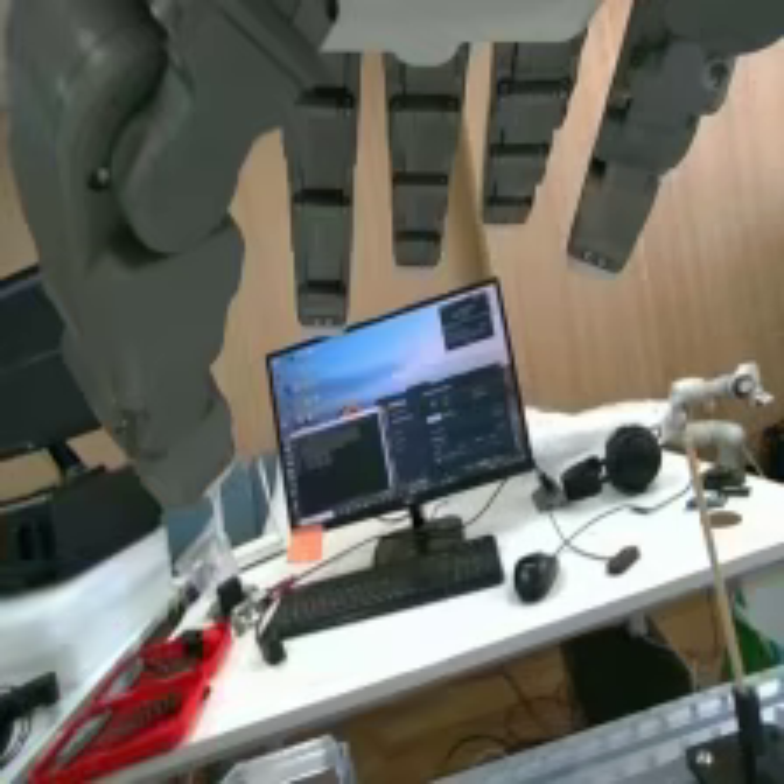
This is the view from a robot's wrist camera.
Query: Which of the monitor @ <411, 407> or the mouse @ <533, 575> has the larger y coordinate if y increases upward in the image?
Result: The monitor
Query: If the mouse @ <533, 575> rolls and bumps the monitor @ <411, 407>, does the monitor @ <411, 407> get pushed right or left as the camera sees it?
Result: Left
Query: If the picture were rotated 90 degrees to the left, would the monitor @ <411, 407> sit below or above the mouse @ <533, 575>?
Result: Below
